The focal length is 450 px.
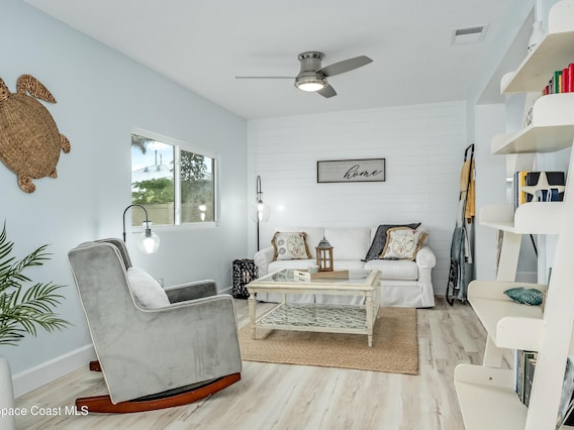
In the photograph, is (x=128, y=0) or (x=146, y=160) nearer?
(x=128, y=0)

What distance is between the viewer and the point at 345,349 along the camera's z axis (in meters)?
3.57

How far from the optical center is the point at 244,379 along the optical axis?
2977 millimetres

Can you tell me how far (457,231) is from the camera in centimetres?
532

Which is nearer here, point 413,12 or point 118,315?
point 118,315

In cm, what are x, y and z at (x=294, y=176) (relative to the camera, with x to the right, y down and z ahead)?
(11, -57, 649)

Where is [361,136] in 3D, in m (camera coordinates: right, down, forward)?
(1.03, -1.08, 6.20)

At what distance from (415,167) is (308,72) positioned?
2.67 m

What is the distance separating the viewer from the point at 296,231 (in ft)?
20.1

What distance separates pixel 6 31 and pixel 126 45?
105cm

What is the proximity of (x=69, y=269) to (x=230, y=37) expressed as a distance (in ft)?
7.07

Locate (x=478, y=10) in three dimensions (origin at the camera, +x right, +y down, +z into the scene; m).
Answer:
(1.35, -1.44, 3.17)

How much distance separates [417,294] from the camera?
5.03 meters

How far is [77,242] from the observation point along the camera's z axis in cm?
326

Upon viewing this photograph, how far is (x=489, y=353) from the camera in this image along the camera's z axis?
90.5 inches

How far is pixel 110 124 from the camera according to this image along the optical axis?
3.66 m

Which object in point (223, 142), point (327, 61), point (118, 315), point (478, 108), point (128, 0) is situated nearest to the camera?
point (118, 315)

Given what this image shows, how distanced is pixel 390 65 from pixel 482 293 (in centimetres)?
287

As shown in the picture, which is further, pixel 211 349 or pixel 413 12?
pixel 413 12

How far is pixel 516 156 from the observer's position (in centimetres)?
223

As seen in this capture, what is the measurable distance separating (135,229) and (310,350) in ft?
6.15

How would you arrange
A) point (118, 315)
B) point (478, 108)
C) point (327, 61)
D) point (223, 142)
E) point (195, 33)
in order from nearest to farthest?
point (118, 315)
point (195, 33)
point (327, 61)
point (478, 108)
point (223, 142)

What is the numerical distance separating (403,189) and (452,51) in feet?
7.63
